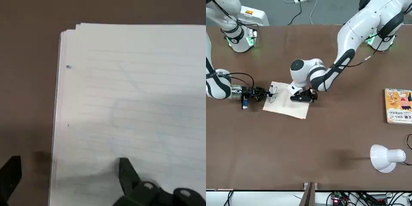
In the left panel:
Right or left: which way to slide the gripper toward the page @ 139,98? right
